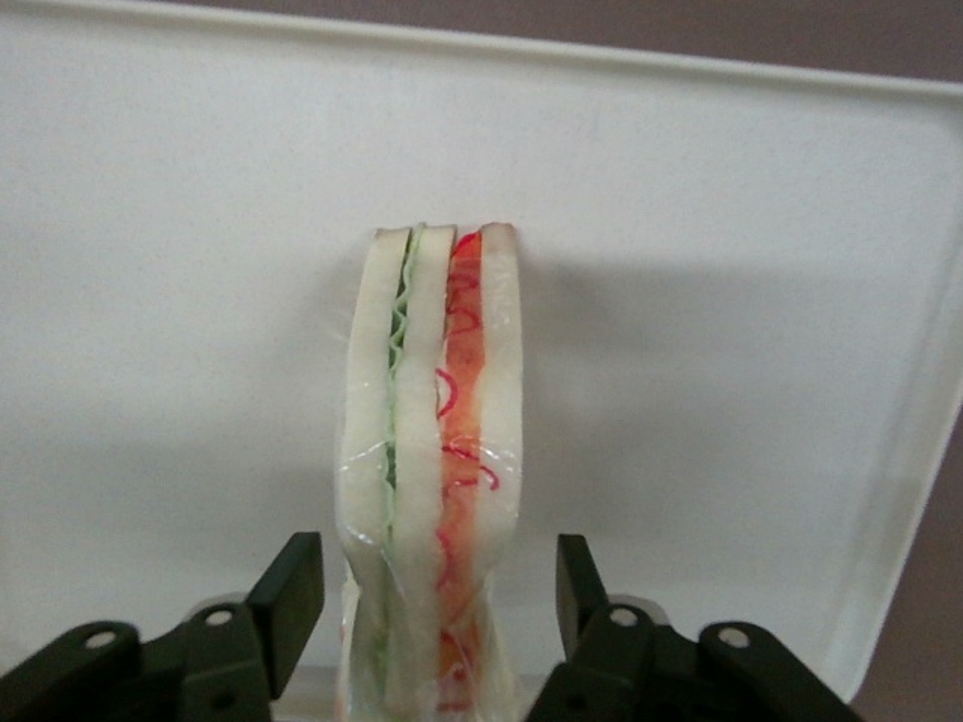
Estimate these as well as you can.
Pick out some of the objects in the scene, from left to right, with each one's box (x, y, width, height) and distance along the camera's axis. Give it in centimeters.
1. white plastic tray: [0, 3, 963, 693]; 20.5 cm
2. wrapped sandwich: [337, 224, 185, 496]; 13.3 cm

